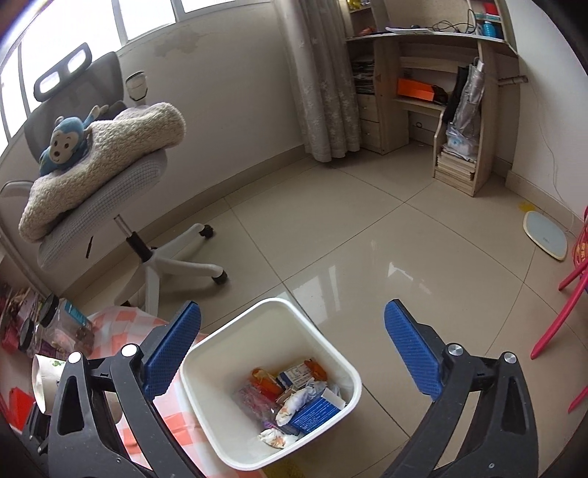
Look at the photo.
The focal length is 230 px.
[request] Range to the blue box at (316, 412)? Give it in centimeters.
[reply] Its depth is about 32.5 cm.
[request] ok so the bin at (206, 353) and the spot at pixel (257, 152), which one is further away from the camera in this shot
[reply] The spot at pixel (257, 152) lies farther out.
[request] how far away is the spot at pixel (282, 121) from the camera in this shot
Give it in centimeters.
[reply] About 120.0 cm from the camera.
